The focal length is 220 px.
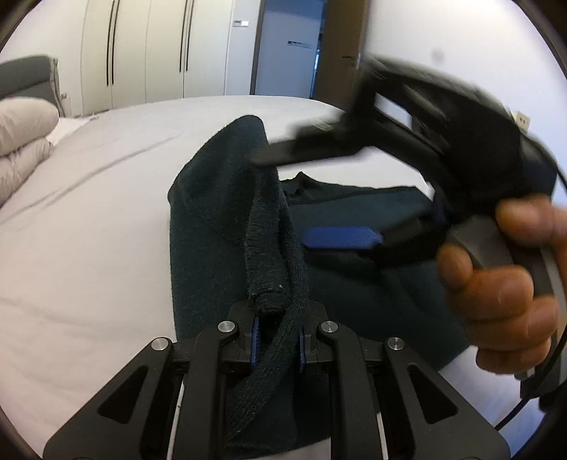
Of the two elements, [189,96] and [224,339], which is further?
[189,96]

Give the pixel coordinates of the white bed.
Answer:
(88, 212)

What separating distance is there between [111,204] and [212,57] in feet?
7.168

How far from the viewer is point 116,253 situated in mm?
227

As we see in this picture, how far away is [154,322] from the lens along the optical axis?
0.175 metres

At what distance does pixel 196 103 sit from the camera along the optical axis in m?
1.023

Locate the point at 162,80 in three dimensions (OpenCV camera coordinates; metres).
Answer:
(-1.178, -1.515, 1.606)

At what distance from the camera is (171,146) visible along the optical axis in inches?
19.62

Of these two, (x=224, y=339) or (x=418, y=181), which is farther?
(x=418, y=181)

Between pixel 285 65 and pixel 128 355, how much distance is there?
11.315ft

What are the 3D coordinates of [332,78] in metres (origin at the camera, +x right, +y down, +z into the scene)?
(0.615, -1.750, 2.040)

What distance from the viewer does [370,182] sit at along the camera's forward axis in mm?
434

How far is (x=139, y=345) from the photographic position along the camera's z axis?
0.153m

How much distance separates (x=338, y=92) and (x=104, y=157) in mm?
2345

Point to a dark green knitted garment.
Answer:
(354,276)

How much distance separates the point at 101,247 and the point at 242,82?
8.639 ft

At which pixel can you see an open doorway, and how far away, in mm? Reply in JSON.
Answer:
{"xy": [287, 49], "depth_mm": 2341}

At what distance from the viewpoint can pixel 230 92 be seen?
6.875ft

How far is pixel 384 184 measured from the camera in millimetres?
438

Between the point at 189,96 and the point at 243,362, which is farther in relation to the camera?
the point at 189,96
